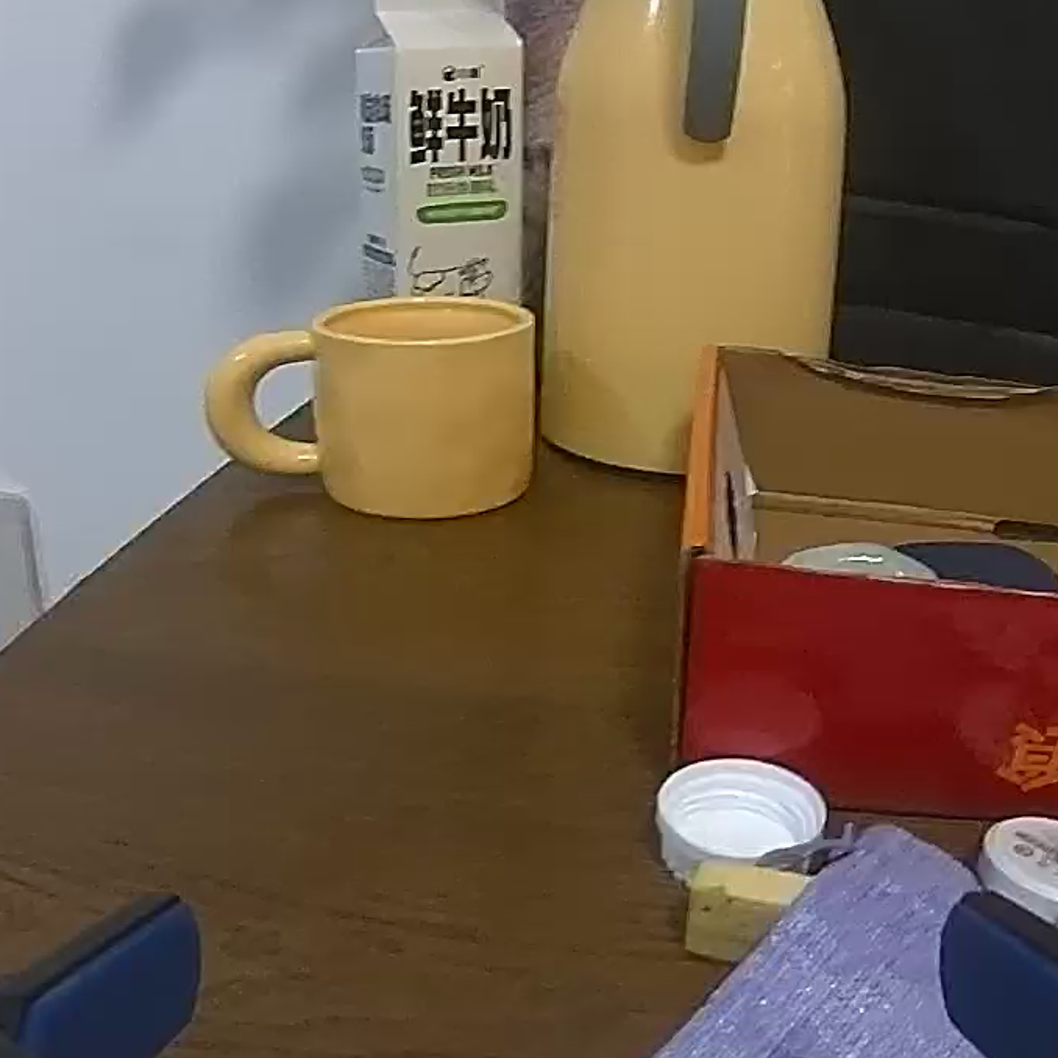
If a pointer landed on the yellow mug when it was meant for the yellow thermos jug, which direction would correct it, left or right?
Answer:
right
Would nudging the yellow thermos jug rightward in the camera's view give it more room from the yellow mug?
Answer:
yes
